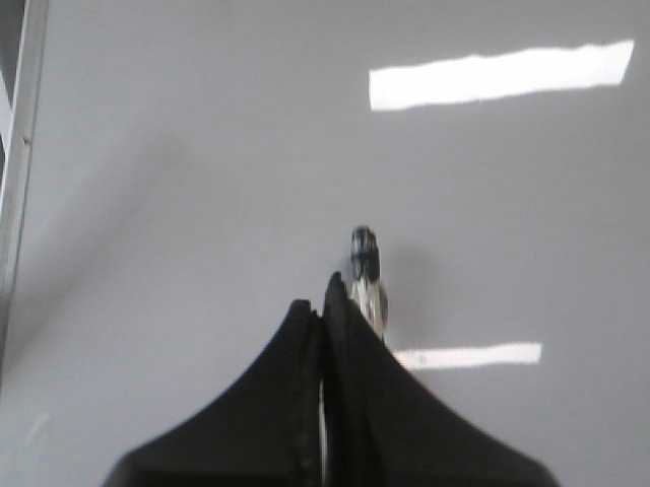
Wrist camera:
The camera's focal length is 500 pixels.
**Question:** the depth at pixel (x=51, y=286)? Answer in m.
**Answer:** about 0.410 m

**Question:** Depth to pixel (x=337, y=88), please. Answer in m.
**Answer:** about 0.461 m

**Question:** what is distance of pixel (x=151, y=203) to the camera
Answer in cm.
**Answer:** about 43.2 cm

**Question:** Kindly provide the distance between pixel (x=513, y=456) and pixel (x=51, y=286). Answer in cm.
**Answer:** about 42.8 cm

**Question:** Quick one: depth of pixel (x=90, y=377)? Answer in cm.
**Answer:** about 38.4 cm

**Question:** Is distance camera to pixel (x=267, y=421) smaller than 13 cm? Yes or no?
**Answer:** yes

